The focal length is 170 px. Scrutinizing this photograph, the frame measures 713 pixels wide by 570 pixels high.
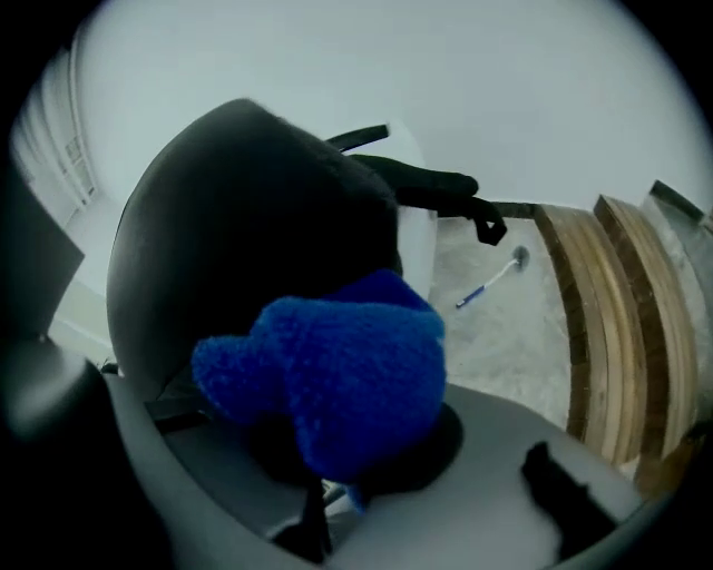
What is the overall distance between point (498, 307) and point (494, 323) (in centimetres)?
6.7

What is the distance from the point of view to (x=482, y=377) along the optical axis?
0.450 meters

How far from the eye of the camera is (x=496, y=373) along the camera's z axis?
43.4cm

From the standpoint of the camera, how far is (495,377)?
1.407 feet

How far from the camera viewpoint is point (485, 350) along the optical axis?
491 mm

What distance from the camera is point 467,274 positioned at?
2.151 ft

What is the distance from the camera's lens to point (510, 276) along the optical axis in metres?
0.558

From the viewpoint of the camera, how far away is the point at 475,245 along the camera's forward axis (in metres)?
0.699

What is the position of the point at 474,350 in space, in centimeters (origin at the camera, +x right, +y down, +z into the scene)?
(42.0, 24.1, 51.1)

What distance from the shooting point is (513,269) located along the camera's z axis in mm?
563

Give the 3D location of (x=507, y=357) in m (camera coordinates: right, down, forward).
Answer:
(0.520, 0.260, 0.439)

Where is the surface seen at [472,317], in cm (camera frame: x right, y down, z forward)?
(44.4, 13.3, 56.6)

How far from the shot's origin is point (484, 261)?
0.646m
